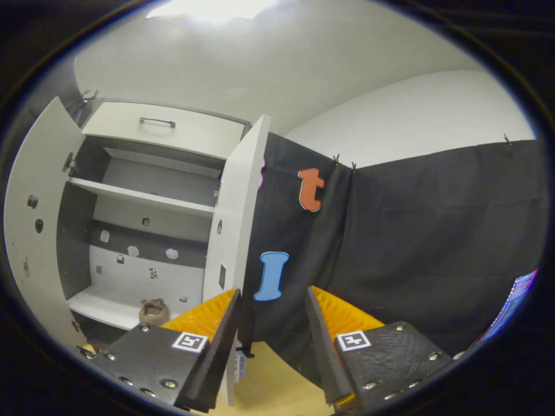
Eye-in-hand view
Along the camera's optical axis, how much farther is the surface at (232, 111) than the surface at (216, 77)?
Answer:
Approximately 77 centimeters.
Compare the depth of the surface at (349, 132) and the surface at (314, 104). Which is farther?
Answer:
The surface at (314, 104).
Find the distance between the surface at (288, 345) and the camera.
Answer:
Approximately 86 centimeters.
How distant is the surface at (302, 127) from the surface at (349, 132)?
Answer:
Approximately 116 centimeters.
